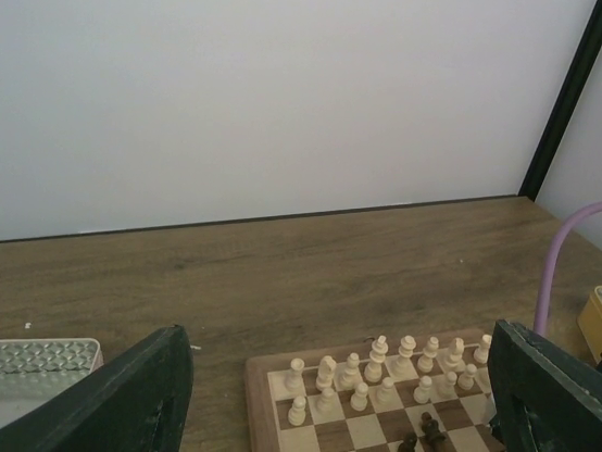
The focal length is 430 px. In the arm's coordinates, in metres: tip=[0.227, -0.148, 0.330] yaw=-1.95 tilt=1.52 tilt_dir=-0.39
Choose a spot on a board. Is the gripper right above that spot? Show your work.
Board: pixel (376, 429)
Spot straight below the gripper: below the picture
Offset right in the picture: about 0.078 m
Offset up in the picture: about 0.176 m
Picture right, in the arm's axes = (cos(yaw), sin(yaw)) = (cos(-1.95), sin(-1.95)) = (-0.370, -0.929)
Picture up, in the arm's axes = (-sin(yaw), cos(yaw)) = (0.929, -0.370)
Move = offset right * picture right + offset up * picture up = 0.078 * (-0.370, -0.929) + 0.176 * (0.929, -0.370) = (0.135, -0.138) m
New position = tip + move = (0.227, -0.148) + (0.135, -0.138) = (0.362, -0.286) m
Distance to move = sqrt(0.135^2 + (-0.138)^2) = 0.193 m
Lined up (within 0.02 m)? 0.193 >= 0.02, so no
